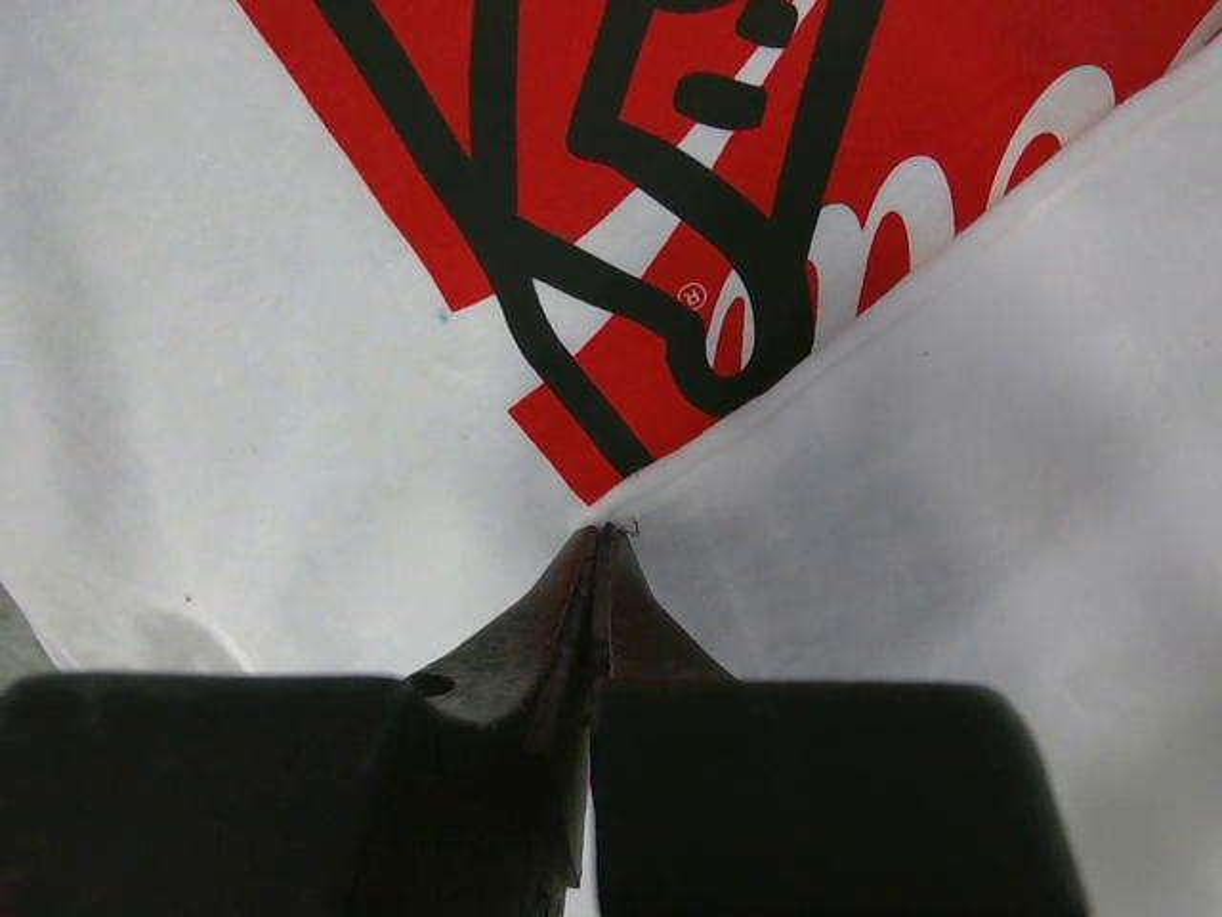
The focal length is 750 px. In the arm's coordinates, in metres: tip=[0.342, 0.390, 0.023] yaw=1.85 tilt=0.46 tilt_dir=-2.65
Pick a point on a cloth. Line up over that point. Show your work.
Cloth: at (277, 463)
Where the gripper would land: (600, 543)
Offset right in the picture ~ -0.064 m
Offset up in the picture ~ 0.015 m
Picture right, in the arm's axes = (cos(yaw), sin(yaw)) = (cos(1.85), sin(1.85)) = (-0.276, 0.961)
Picture up, in the arm's axes = (-sin(yaw), cos(yaw)) = (-0.961, -0.276)
Move = offset right * picture right + offset up * picture up = -0.064 * (-0.276, 0.961) + 0.015 * (-0.961, -0.276) = (0.003, -0.066) m
New position = tip + move = (0.342, 0.390) + (0.003, -0.066) = (0.345, 0.324) m
Length of the move = sqrt(0.003**2 + (-0.066)**2) = 0.066 m
Already lined up (within 0.02 m)? 0.066 >= 0.02, so no
